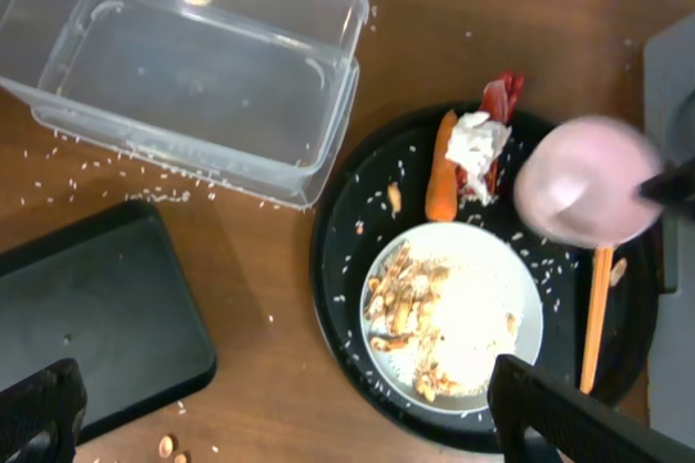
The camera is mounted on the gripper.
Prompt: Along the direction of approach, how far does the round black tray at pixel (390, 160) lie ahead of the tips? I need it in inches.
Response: 14.7 in.

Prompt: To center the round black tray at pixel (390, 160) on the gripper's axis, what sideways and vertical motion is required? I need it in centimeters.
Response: Right by 10.8 cm and down by 5.7 cm.

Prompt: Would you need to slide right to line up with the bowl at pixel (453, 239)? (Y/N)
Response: Y.

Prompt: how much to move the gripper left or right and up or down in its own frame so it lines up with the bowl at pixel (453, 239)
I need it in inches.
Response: Right by 6.6 in and down by 4.9 in.

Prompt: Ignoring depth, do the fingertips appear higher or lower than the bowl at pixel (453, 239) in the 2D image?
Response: Lower.

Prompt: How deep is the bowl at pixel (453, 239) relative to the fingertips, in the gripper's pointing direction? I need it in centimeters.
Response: 31.3 cm.

